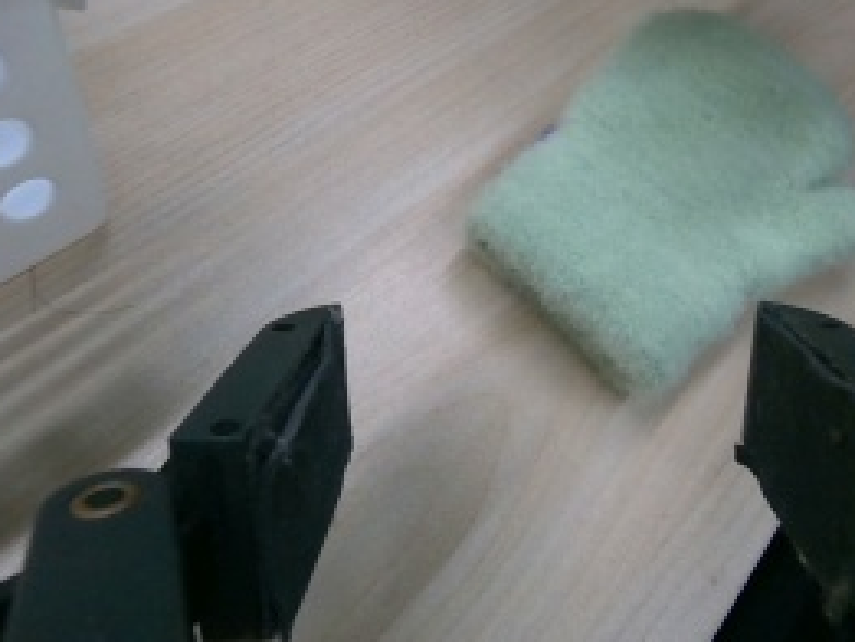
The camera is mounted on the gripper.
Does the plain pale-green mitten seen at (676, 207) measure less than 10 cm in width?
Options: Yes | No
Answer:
Yes
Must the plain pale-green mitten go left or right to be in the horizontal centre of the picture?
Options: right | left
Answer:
left
